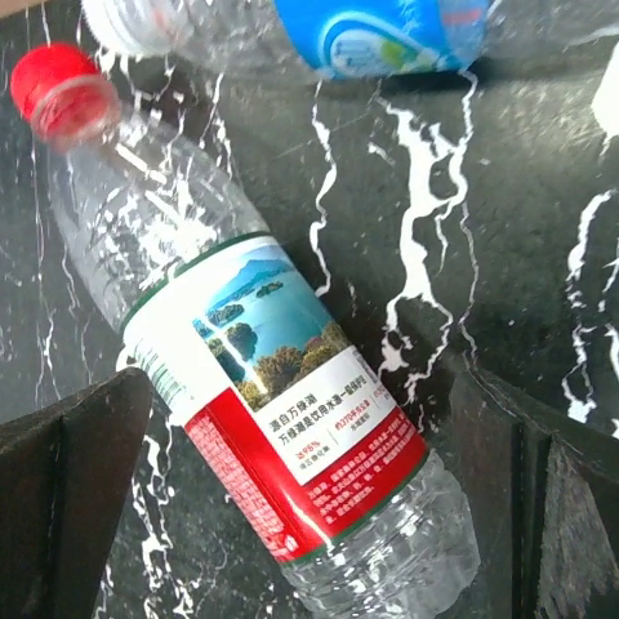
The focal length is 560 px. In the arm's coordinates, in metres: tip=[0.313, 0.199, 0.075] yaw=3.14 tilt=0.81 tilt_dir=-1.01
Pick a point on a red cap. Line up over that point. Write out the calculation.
Red cap: at (57, 63)
Where the gripper would land: (328, 362)
Offset right in the picture ≈ -0.104 m
Offset up in the picture ≈ 0.092 m
Picture right, in the arm's axes = (cos(yaw), sin(yaw)) = (cos(3.14), sin(3.14)) = (-1.000, 0.002)
Picture up, in the arm's axes = (-sin(yaw), cos(yaw)) = (-0.002, -1.000)
Move = offset right · picture right + offset up · picture up = -0.104 · (-1.000, 0.002) + 0.092 · (-0.002, -1.000) = (0.104, -0.092) m
Target = tip + move = (0.313, 0.199) + (0.104, -0.092) = (0.417, 0.107) m
Length of the move = √(0.104² + (-0.092)²) = 0.139 m
Lined up before moving (within 0.02 m)? 0.139 ≥ 0.02, so no
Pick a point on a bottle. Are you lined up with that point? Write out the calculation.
Bottle: at (350, 497)
Where the gripper would land: (328, 362)
Offset right in the picture ≈ 0.012 m
Offset up in the picture ≈ -0.035 m
Picture right, in the arm's axes = (cos(yaw), sin(yaw)) = (cos(3.14), sin(3.14)) = (-1.000, 0.002)
Picture up, in the arm's axes = (-sin(yaw), cos(yaw)) = (-0.002, -1.000)
Move = offset right · picture right + offset up · picture up = 0.012 · (-1.000, 0.002) + (-0.035) · (-0.002, -1.000) = (-0.012, 0.035) m
Target = tip + move = (0.313, 0.199) + (-0.012, 0.035) = (0.301, 0.234) m
Length of the move = √((-0.012)² + 0.035²) = 0.037 m
Lined up (within 0.02 m)? 0.037 ≥ 0.02, so no
